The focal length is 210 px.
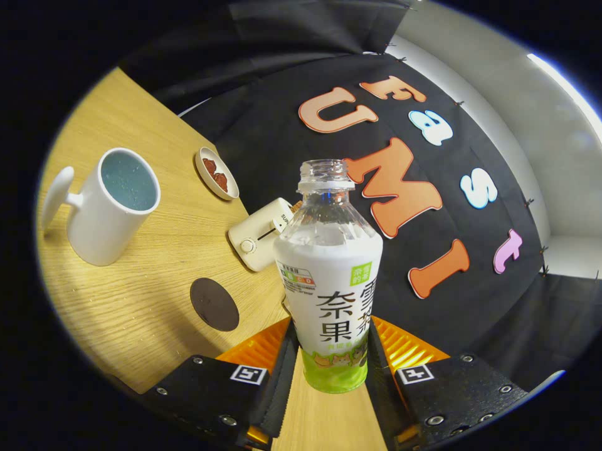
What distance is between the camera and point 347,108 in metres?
0.661

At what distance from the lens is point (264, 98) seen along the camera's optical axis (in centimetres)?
69.0

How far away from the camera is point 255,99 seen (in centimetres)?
69.2

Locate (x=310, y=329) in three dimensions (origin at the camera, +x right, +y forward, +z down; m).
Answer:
(0.003, 0.099, 0.065)

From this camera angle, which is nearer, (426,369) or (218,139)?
(426,369)

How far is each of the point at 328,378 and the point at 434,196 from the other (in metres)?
0.706

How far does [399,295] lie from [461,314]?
33.8 centimetres

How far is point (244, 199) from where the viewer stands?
665mm

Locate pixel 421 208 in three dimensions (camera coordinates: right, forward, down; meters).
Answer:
(0.395, 0.598, -0.070)

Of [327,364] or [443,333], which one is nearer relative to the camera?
[327,364]

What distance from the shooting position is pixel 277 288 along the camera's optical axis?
50.3 cm

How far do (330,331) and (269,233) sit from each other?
0.321 m

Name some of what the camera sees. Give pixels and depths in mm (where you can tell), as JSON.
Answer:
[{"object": "small toaster", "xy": [259, 233], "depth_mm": 404}, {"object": "white cup", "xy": [109, 203]}, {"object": "wooden table", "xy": [134, 301]}, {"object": "little dish", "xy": [217, 173]}, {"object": "dark round coaster", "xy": [214, 304]}, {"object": "juice bottle", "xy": [330, 275], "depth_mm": 83}]

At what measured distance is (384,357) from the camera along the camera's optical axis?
77 millimetres

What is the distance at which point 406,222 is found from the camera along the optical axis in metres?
0.599

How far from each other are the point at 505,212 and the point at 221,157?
4.062 ft

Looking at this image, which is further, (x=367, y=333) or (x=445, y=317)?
(x=445, y=317)

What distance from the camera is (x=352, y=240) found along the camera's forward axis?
3.27 inches
